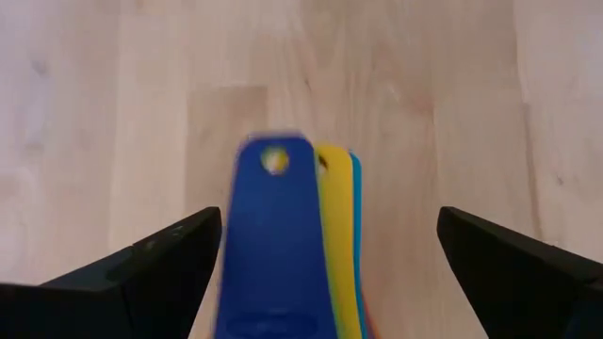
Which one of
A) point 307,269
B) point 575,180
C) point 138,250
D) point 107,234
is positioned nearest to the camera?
point 138,250

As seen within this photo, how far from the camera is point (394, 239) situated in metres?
0.159

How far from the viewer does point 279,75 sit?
0.577 ft

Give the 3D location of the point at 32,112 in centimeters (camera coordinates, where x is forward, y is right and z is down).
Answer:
(18.9, -17.0, -3.7)

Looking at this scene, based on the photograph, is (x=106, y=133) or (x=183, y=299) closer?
(x=183, y=299)

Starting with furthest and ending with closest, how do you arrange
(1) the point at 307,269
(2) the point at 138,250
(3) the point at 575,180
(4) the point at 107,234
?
(4) the point at 107,234 > (3) the point at 575,180 > (1) the point at 307,269 > (2) the point at 138,250

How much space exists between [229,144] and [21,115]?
137 mm

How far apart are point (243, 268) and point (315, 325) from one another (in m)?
0.029

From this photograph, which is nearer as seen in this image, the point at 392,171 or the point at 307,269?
the point at 307,269

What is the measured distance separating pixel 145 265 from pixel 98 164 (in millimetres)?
148

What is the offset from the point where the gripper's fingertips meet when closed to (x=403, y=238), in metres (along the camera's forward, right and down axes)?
(0.049, 0.042, 0.016)

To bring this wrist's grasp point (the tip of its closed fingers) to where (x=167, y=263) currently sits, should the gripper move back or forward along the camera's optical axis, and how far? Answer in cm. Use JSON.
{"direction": "back", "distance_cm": 3.8}

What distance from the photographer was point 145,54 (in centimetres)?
18.6

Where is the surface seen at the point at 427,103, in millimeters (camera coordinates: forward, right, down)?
(166, 67, -38)

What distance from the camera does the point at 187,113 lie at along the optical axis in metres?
0.179

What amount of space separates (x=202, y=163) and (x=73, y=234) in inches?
3.45

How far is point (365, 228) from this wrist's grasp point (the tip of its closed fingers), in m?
0.058

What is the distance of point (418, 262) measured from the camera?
0.157m

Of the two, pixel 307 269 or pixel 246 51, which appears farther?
pixel 246 51

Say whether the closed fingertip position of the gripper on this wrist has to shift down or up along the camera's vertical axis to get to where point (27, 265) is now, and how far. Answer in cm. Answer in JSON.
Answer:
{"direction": "down", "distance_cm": 3.6}

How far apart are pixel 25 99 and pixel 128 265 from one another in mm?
197

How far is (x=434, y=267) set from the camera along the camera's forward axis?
6.13 inches

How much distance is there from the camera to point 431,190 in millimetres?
160

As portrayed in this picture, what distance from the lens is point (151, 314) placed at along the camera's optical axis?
66 millimetres

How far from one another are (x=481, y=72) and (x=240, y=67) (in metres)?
0.135

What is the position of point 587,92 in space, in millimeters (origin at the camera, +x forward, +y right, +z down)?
(158, 148, -42)

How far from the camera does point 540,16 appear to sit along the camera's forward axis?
0.164 meters
